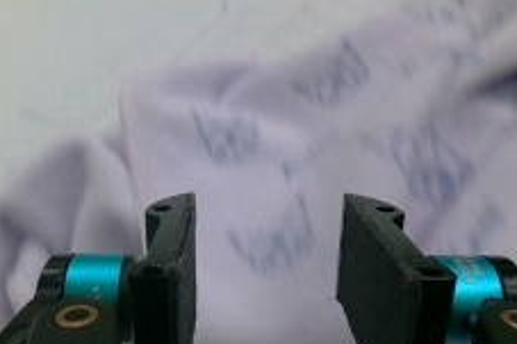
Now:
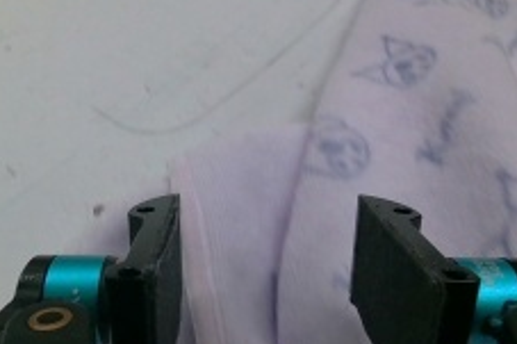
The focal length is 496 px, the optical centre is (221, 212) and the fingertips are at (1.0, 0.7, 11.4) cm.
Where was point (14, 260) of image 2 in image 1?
out of view
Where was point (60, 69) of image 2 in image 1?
out of view
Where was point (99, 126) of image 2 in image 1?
[24, 122]
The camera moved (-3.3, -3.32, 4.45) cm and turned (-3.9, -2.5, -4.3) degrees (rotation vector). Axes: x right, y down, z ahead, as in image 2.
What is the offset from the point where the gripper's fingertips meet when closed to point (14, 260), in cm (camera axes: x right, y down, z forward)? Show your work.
Match in image 1: out of view, so can't triangulate
Depth: about 16.8 cm
Right of the camera = (x - centre x) * depth / focal length = (14 - 221) * 16.8 / 496 = -7.0 cm
Down from the camera = (y - centre y) * depth / focal length = (260 - 212) * 16.8 / 496 = 1.6 cm
From the fingertips = (right, down, depth) - fingertips = (-7.0, 1.6, 16.8) - (1.0, 0.7, 11.4) = (-8.0, 0.9, 5.4) cm
Between the fingers? no
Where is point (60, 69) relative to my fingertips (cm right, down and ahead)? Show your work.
Match in image 1: out of view, so can't triangulate
Depth: about 21.6 cm
Right of the camera = (x - centre x) * depth / focal length = (60 - 221) * 21.6 / 496 = -7.0 cm
Down from the camera = (y - centre y) * depth / focal length = (69 - 212) * 21.6 / 496 = -6.2 cm
From the fingertips = (right, down, depth) - fingertips = (-7.0, -6.2, 21.6) - (1.0, 0.7, 11.4) = (-8.0, -6.9, 10.2) cm
Between the fingers? no
